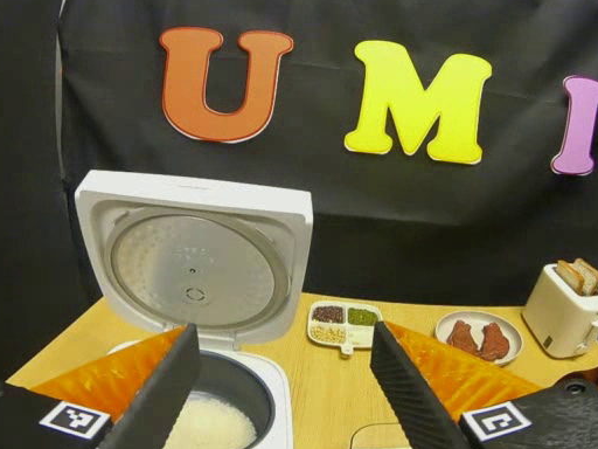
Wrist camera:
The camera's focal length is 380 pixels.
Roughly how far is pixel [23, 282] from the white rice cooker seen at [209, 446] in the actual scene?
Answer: 72.0cm
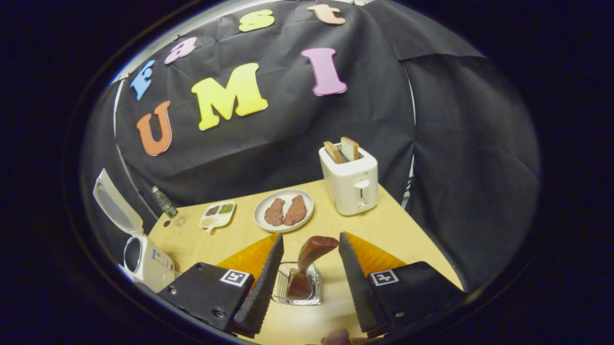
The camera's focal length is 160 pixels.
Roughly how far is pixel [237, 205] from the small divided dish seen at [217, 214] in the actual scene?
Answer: 9.9cm
